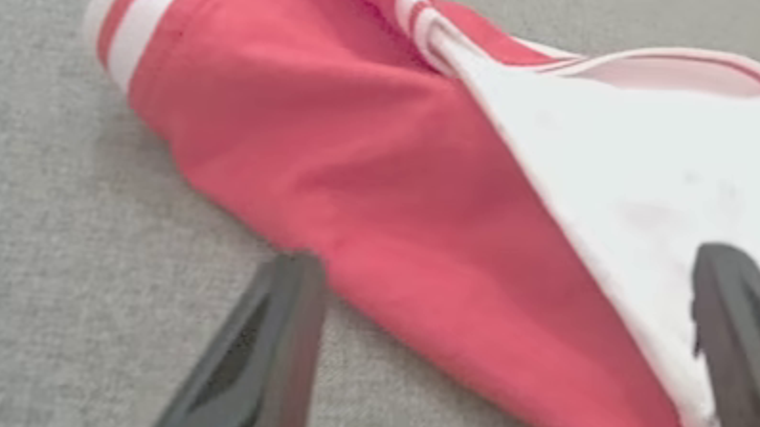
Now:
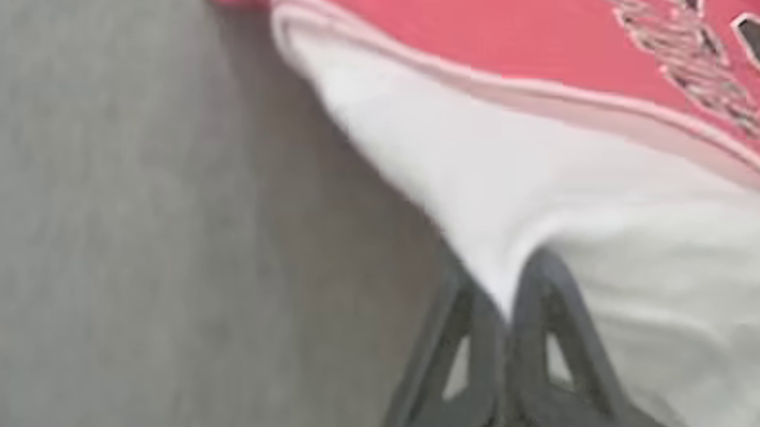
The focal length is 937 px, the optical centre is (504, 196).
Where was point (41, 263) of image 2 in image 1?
out of view
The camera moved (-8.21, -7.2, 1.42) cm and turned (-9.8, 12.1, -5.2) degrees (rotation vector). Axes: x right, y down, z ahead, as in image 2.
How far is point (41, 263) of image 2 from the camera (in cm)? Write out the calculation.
Same point in image 1: out of view, so can't triangulate
Depth by eye ≈ 15.3 cm
